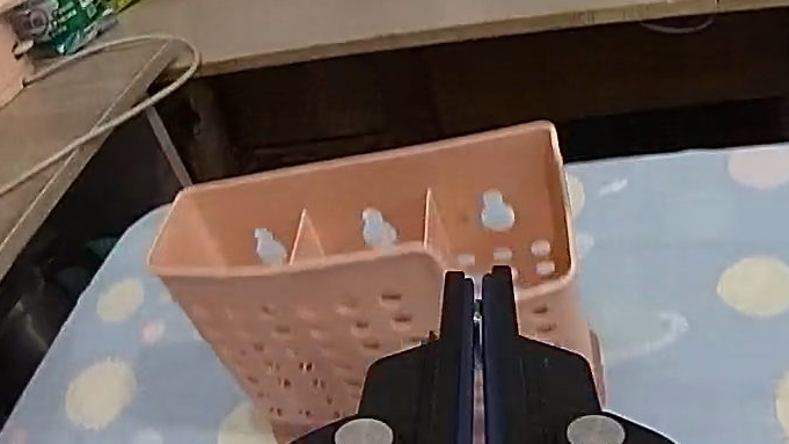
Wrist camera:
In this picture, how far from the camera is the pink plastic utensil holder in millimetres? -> 276 millimeters
